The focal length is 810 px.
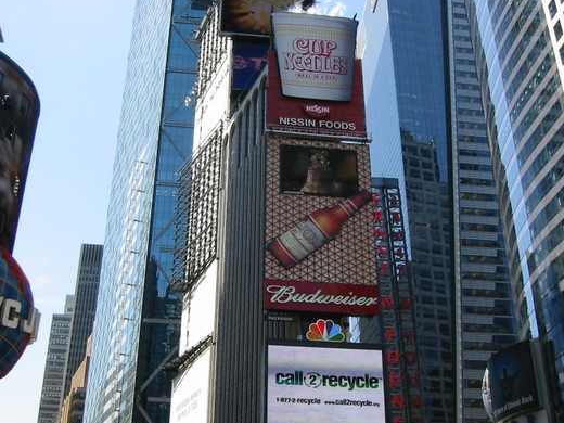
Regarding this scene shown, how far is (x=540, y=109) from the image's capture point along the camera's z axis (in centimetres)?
7683

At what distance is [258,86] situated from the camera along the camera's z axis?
7256 cm

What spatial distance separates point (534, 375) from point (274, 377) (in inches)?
1211

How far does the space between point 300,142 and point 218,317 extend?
18.2 metres

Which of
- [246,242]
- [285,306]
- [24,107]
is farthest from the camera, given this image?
[246,242]

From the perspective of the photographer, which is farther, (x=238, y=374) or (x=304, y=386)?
(x=238, y=374)

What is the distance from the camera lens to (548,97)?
75.5m

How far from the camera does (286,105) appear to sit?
67.3 m

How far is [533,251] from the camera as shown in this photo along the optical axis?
76.9 metres

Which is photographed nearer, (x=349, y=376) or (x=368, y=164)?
(x=349, y=376)

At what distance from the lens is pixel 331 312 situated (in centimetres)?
5807

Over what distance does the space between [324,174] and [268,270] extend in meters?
9.96

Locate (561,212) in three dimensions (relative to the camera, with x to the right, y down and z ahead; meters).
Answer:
(24.41, 0.05, 71.31)

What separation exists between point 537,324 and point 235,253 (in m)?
28.6

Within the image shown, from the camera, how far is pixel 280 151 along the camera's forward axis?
65.2m

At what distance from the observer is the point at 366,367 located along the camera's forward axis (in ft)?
172

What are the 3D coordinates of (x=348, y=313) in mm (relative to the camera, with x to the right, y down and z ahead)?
(4793, 7371, 58224)

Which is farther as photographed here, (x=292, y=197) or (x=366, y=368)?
(x=292, y=197)

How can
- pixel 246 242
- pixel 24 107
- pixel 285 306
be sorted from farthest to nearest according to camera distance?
1. pixel 246 242
2. pixel 285 306
3. pixel 24 107

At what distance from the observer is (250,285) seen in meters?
64.9

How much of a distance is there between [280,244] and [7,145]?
23280 mm

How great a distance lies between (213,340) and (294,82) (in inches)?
944

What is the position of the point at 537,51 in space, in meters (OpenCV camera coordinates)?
(24.61, -15.42, 78.61)
